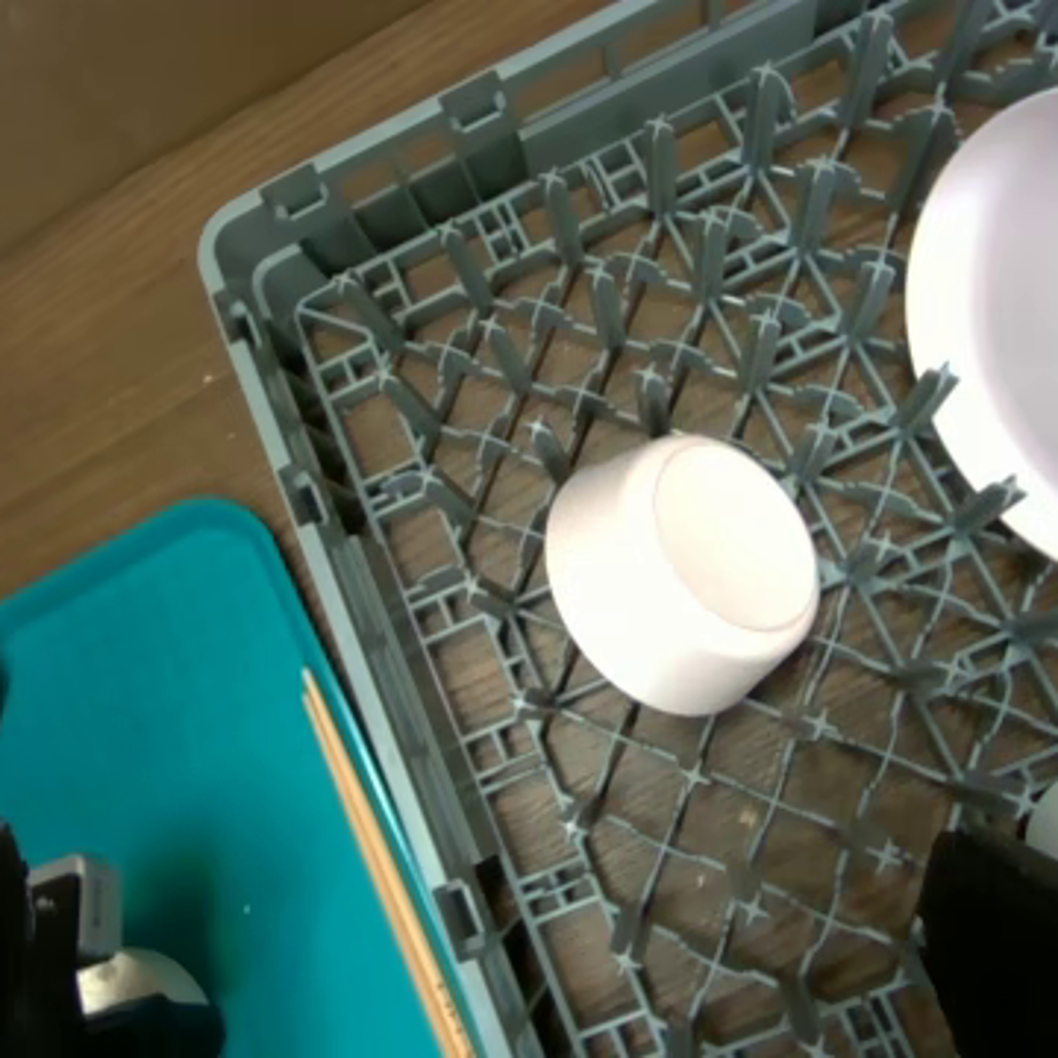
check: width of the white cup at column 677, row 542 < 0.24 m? yes
